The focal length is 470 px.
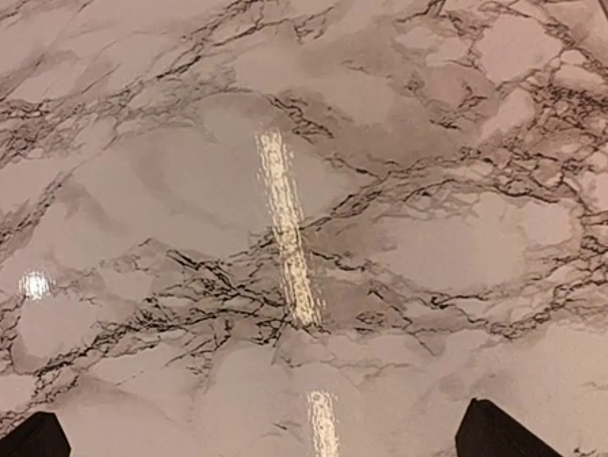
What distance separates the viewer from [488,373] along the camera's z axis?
0.231 meters

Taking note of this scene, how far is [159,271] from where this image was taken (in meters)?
0.255

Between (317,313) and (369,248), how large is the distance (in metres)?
0.043

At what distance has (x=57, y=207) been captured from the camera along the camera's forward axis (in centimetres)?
26.7

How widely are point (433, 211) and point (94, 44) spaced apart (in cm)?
24.1

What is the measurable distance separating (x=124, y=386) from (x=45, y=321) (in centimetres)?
6.8

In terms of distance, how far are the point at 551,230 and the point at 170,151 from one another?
220mm

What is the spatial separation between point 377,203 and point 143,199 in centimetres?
13.3

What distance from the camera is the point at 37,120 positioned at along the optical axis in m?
0.276

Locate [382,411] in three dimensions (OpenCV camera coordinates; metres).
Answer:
(0.043, 0.097, 0.235)

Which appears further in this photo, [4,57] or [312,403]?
[4,57]

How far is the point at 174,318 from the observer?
0.252m

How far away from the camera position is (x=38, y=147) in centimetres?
27.4

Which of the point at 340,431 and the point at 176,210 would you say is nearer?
the point at 340,431

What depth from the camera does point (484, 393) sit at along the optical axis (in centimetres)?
23.0

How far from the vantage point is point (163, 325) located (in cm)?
25.2

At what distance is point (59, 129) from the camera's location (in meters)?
0.273

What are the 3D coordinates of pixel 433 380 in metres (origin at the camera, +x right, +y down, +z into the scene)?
(0.069, 0.080, 0.233)

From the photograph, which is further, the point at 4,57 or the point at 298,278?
the point at 4,57

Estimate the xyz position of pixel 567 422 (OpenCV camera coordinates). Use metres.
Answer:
(0.150, 0.109, 0.222)

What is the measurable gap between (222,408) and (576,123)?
25.7cm
